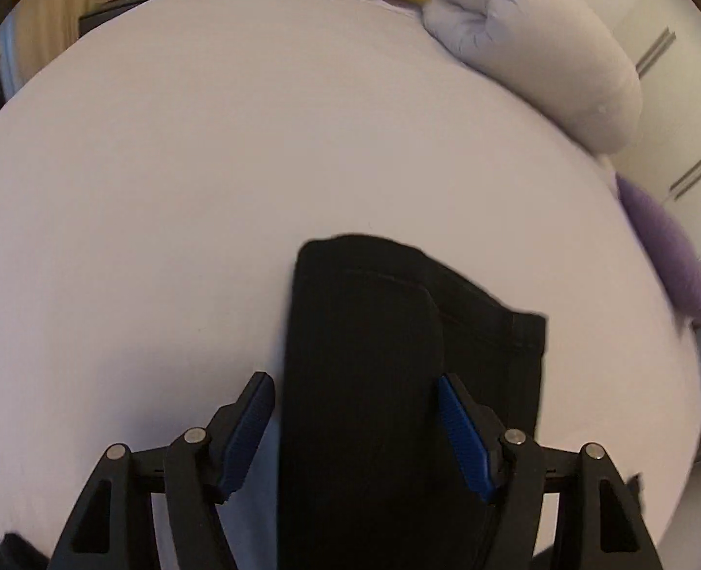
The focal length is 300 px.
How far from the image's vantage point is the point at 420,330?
138 mm

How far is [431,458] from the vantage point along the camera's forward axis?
11.5 centimetres

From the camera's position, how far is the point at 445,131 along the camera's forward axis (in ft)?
1.03

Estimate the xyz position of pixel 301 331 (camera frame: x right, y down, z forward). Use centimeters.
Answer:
(-2.2, 2.1, 13.2)

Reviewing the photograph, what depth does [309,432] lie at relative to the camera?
0.361 feet

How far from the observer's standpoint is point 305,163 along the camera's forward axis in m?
0.21

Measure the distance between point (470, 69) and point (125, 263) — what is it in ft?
2.41

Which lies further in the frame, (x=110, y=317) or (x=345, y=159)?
(x=345, y=159)

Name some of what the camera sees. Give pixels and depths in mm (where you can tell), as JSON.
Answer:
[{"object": "purple cushion", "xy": [666, 258]}, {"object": "rolled duvet", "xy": [549, 59]}, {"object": "pale bed sheet", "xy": [208, 180], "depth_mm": 178}]

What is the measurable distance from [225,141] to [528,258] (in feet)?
0.93

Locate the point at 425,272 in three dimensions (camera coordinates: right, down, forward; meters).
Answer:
(0.040, -0.007, 0.158)

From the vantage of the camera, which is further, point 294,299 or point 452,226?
point 452,226

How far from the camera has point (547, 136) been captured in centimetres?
49.9

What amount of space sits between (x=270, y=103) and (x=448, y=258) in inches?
8.53

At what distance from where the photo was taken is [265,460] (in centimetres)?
11.2

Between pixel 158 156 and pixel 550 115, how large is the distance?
2.705 ft

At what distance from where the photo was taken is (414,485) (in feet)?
0.36

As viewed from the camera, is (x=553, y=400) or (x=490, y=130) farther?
(x=490, y=130)
